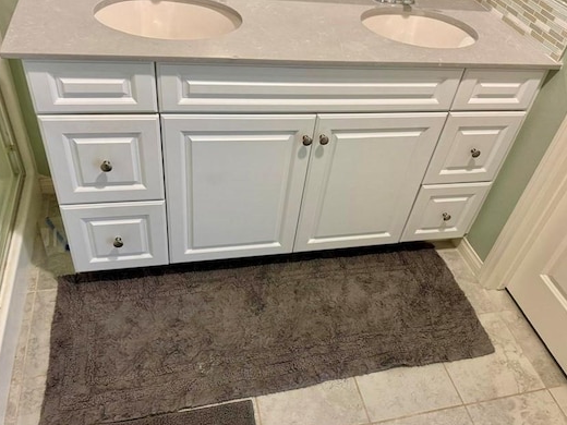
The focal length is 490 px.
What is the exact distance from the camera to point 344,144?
1.47m

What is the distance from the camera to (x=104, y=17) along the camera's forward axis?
1429 millimetres

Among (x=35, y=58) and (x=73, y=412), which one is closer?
(x=35, y=58)

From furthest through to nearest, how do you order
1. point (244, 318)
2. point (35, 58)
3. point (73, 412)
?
point (244, 318) > point (73, 412) > point (35, 58)

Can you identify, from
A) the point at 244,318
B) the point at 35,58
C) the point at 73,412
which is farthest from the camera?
the point at 244,318

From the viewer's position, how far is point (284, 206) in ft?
5.21

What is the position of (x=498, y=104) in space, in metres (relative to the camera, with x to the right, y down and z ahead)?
(0.66, -0.33, 1.50)

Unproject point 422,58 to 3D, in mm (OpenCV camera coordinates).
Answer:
(376, -417, 1331)

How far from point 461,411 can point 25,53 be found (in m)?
1.48

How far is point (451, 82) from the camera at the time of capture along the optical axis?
4.62 feet

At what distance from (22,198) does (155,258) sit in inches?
21.6

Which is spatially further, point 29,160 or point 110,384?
point 29,160

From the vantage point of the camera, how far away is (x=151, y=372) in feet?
4.73

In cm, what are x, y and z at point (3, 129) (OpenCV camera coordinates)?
(-93, -28, 171)

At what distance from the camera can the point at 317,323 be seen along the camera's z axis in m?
1.63

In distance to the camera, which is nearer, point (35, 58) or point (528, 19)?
point (35, 58)

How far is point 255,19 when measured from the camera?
55.3 inches

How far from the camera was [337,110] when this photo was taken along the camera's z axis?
1.39 m

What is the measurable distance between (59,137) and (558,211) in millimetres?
1446

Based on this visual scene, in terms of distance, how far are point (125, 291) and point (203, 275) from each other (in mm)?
259

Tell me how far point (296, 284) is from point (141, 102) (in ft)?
2.71

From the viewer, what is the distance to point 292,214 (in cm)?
161

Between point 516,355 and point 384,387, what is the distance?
0.50m
